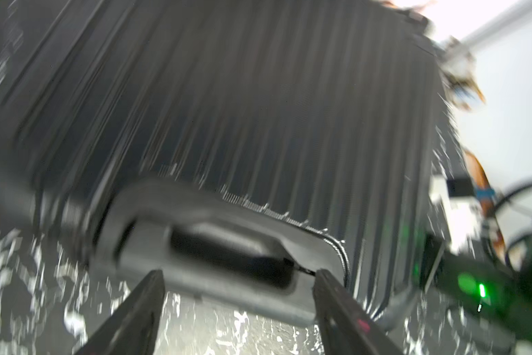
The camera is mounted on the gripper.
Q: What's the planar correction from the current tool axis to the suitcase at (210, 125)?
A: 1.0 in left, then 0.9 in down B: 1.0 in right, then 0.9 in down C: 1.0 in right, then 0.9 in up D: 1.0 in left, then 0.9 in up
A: D
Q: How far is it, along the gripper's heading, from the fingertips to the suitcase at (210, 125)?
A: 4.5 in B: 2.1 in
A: A
